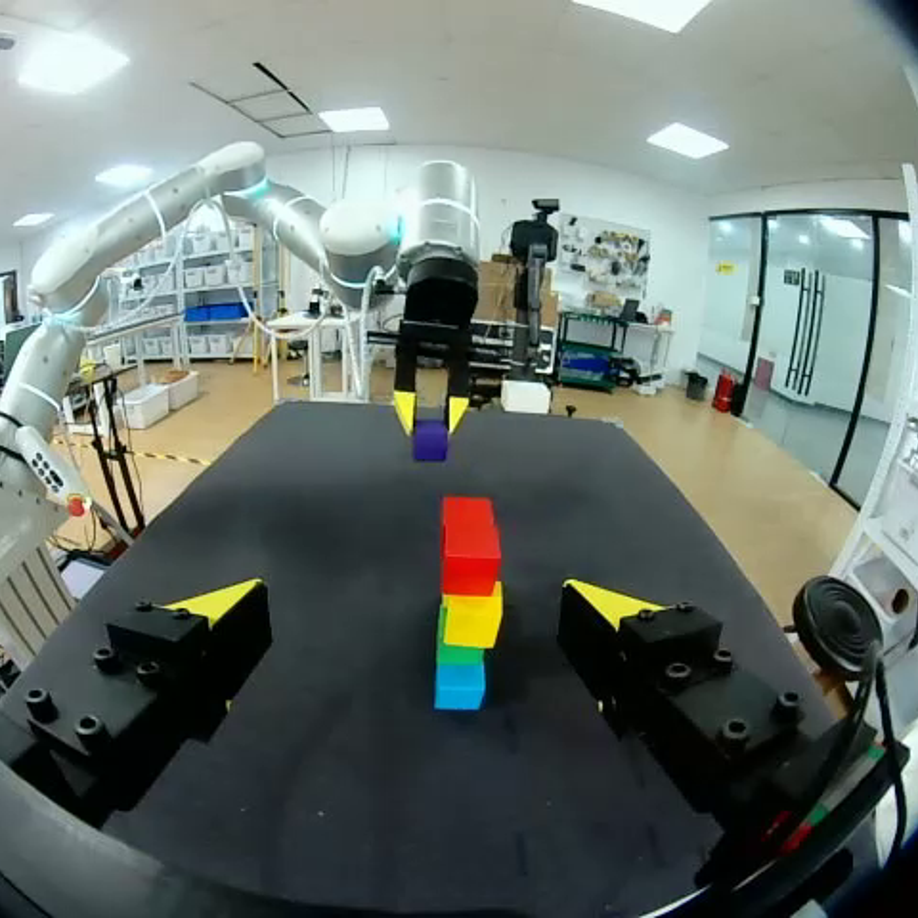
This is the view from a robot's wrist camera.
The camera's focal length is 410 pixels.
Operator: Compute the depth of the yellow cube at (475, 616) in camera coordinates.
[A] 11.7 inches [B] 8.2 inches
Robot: [B]
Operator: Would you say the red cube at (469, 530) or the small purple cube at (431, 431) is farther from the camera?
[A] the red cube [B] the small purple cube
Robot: [B]
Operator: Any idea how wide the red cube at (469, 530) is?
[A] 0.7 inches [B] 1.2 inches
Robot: [B]
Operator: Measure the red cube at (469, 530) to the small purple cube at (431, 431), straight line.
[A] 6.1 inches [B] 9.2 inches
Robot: [A]
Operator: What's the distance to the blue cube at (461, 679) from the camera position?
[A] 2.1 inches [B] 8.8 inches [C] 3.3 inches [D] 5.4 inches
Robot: [B]
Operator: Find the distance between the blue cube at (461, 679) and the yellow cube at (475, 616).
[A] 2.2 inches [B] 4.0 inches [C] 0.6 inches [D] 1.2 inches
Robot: [A]
